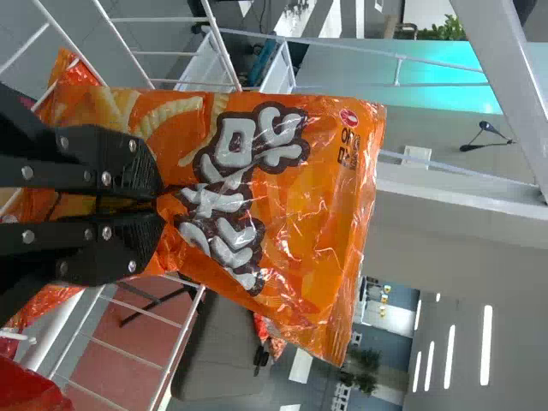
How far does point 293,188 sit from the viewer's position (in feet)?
0.606

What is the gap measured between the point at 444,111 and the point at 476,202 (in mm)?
1600

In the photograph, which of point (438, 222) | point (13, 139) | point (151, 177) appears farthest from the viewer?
point (438, 222)

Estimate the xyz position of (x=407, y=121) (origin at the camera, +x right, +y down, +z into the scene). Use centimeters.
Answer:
(63.5, -40.6, 165.2)

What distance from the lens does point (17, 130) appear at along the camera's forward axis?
0.103m

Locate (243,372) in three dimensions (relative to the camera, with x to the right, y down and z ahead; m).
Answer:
(-0.114, 0.562, 1.116)

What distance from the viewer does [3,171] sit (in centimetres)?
9.4

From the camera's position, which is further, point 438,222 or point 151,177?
point 438,222

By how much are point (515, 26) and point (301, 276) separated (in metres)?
0.143

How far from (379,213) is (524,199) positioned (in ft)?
4.191

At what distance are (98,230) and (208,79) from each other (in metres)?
1.815

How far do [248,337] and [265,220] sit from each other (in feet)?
3.346

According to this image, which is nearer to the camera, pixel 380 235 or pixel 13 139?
pixel 13 139

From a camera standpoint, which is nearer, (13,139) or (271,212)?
(13,139)

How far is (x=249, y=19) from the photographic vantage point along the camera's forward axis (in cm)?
215.0

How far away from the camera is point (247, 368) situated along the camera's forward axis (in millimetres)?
1145

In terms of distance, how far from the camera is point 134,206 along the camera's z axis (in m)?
0.165

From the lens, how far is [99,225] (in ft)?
0.403

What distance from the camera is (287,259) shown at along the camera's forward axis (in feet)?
0.587

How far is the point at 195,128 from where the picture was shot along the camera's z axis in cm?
19.4

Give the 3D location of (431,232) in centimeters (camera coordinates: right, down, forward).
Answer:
(62.9, 11.8, 137.2)

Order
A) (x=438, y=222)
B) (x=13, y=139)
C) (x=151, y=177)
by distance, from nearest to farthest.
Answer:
(x=13, y=139) < (x=151, y=177) < (x=438, y=222)

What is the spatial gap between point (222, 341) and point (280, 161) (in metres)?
0.858
